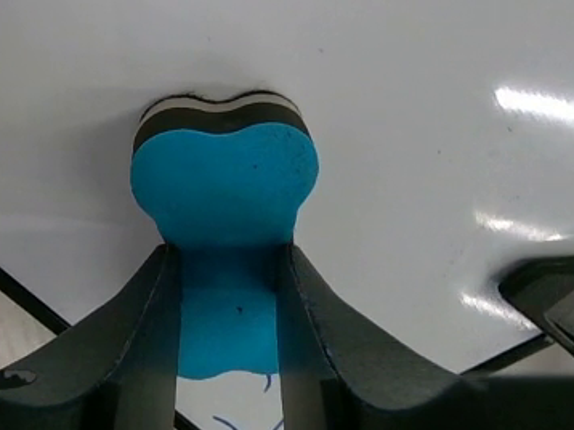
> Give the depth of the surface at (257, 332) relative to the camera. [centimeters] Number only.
15.4
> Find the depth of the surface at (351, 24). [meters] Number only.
0.131
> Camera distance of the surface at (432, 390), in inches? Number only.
2.8
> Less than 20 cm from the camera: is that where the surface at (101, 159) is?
Yes
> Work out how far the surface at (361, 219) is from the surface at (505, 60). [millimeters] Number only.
50
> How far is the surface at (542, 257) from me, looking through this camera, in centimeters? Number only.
17.4
